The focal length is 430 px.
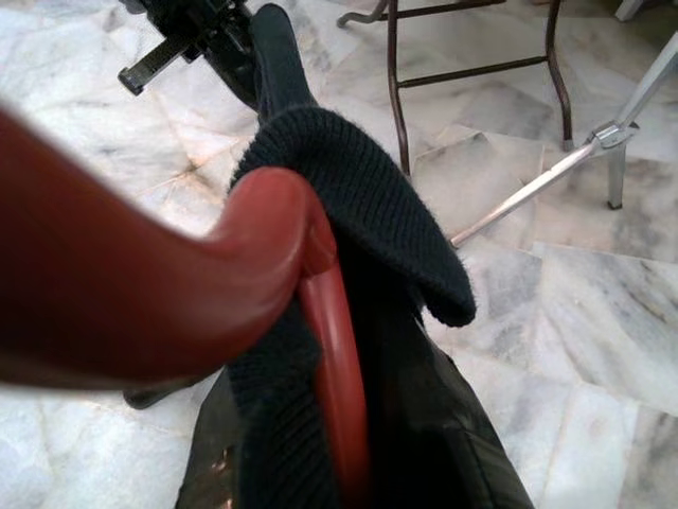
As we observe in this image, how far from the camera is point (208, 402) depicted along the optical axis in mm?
69

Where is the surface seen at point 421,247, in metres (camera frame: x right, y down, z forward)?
(0.014, 0.000, 0.074)

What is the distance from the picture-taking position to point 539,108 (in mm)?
1182

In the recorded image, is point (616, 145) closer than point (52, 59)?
Yes

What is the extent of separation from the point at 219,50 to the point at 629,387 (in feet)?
3.18

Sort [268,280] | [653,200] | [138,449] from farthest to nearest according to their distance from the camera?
[653,200], [138,449], [268,280]

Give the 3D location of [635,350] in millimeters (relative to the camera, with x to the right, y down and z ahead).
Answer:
(617, 213, 880)

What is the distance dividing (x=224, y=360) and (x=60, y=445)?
88.5 centimetres

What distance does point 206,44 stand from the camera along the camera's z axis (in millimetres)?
237

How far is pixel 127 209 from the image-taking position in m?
0.06

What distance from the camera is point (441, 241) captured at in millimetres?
78

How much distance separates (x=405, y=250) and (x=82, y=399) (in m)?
0.90

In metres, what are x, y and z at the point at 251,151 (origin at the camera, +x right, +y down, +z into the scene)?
(-0.014, -0.016, 0.071)

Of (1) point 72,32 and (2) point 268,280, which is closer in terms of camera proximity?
(2) point 268,280

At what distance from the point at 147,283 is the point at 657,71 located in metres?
0.81

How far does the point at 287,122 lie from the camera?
70 mm

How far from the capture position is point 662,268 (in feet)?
3.19

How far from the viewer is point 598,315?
2.987 feet

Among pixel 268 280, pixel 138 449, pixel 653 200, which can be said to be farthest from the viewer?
pixel 653 200

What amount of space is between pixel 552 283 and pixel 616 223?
254 millimetres

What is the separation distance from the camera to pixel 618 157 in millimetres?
835

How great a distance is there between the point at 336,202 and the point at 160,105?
121.2cm
